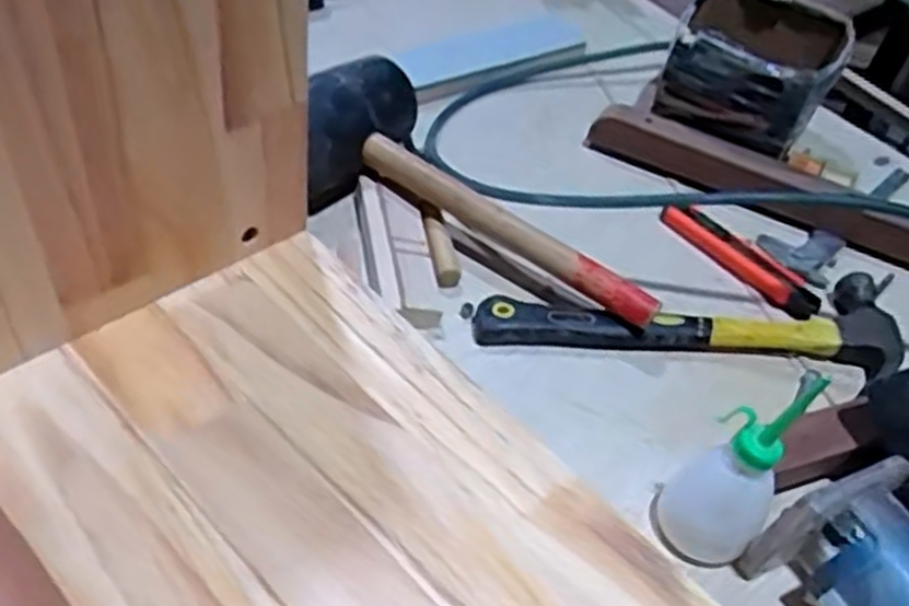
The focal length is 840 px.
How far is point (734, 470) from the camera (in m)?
0.477
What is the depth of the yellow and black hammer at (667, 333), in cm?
66.1
